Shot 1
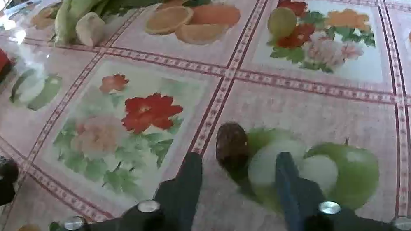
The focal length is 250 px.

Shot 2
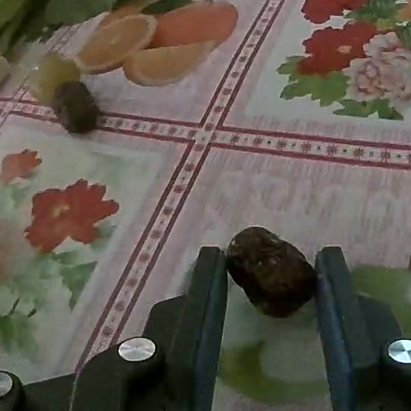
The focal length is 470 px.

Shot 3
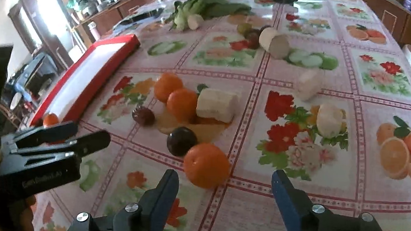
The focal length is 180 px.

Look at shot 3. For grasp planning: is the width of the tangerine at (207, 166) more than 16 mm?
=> yes
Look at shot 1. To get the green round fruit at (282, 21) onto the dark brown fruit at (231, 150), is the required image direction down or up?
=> down
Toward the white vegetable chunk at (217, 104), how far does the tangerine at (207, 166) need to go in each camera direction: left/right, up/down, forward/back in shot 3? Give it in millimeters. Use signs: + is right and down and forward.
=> [+6, -49, +40]
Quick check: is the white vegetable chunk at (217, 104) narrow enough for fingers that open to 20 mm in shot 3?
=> no
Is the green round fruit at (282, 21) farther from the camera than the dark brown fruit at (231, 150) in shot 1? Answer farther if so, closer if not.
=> farther
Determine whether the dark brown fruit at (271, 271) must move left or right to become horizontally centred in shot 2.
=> left
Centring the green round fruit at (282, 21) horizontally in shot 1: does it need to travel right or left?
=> left
